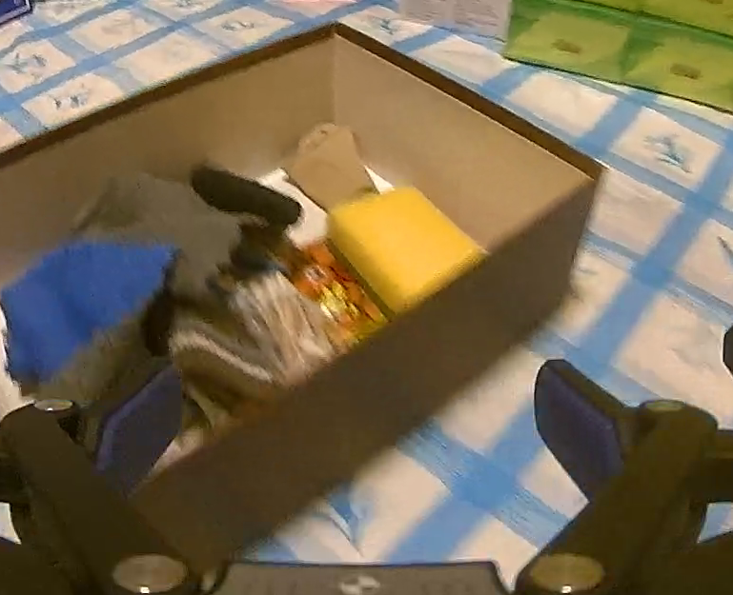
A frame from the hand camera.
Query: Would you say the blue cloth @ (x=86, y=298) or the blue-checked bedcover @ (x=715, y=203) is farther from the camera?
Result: The blue-checked bedcover
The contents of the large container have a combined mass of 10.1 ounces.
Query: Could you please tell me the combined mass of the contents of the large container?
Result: The contents have a combined mass of 10.1 ounces.
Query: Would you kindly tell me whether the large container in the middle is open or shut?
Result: It is open.
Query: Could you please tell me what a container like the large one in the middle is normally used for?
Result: It is normally used for storing or carrying things.
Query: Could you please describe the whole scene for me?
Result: An open brown box holding a jumble of items, including a yellow block and some blue and grey fabric-like things, sits on a blue and white checked cloth. Two dark gripper fingers reach in from the bottom of the view, and part of something green with drawer-like fronts shows at the top right.
